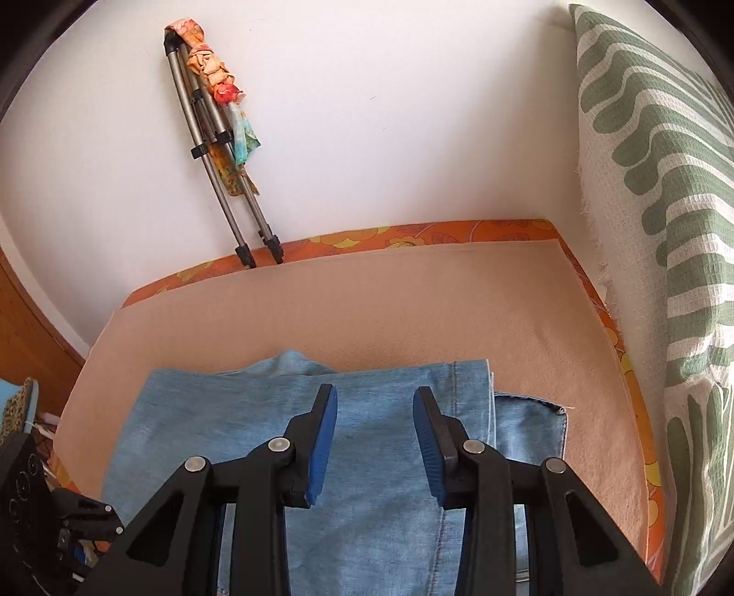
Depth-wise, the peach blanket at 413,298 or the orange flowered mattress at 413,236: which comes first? The peach blanket
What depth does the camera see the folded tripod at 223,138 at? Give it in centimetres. 33.3 centimetres
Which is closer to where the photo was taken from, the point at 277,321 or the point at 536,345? The point at 536,345
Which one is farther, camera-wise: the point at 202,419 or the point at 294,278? The point at 294,278
